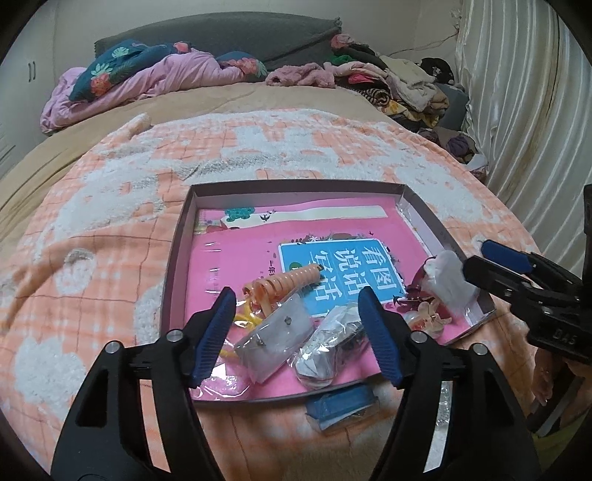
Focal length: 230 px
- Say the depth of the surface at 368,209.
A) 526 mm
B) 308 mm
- B
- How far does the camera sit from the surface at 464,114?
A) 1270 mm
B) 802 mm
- A
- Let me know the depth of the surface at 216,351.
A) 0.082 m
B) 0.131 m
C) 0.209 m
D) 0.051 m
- A
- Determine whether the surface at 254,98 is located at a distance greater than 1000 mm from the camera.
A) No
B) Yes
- A
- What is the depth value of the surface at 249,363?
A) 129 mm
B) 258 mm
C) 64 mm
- A
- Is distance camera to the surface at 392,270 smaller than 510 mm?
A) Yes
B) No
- A
